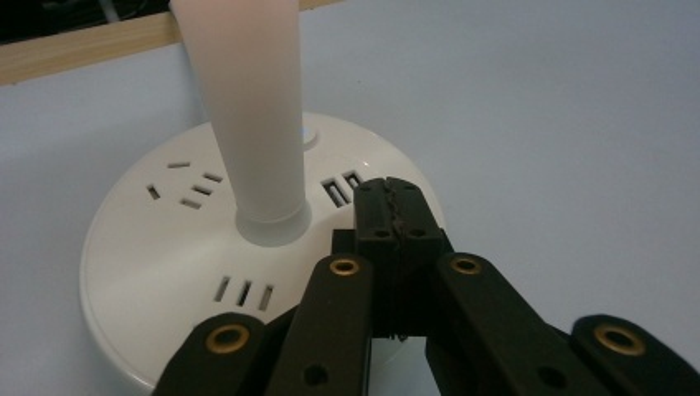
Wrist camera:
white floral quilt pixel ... not in view
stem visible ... yes
